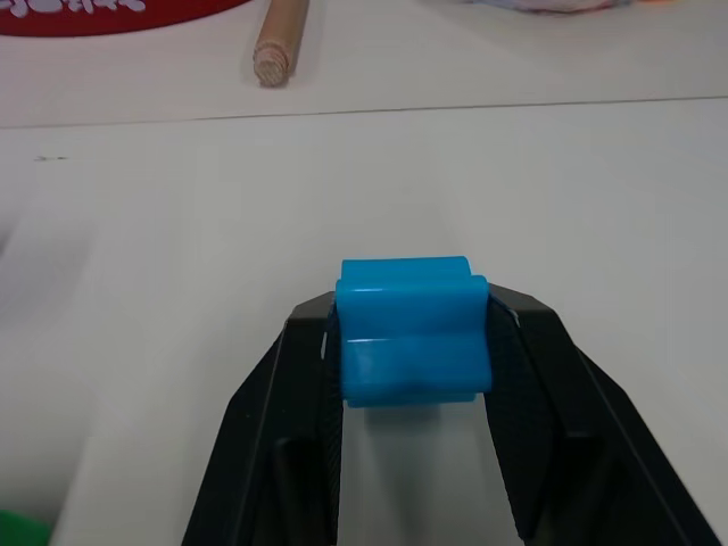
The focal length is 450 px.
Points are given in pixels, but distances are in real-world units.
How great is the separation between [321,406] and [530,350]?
0.032 m

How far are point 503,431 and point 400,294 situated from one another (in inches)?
1.19

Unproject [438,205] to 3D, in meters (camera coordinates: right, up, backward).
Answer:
(0.026, 0.023, -0.156)

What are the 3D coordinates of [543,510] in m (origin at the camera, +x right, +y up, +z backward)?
(0.027, -0.036, -0.065)

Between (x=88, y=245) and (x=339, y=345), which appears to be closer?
(x=339, y=345)

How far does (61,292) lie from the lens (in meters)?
0.129

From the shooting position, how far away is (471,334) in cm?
8.7

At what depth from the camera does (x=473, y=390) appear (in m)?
0.083

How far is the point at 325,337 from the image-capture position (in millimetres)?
73

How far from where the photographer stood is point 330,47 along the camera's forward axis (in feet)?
0.795

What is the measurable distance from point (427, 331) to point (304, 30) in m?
0.229

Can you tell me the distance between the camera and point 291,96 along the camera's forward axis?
0.682 ft

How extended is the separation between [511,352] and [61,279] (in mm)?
130

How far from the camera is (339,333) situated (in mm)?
89

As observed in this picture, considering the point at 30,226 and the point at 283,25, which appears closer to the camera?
the point at 30,226

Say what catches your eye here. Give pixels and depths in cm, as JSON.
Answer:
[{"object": "small blue plastic block", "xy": [412, 330], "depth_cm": 8.8}]

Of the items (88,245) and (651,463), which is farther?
(88,245)

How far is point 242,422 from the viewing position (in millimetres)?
62
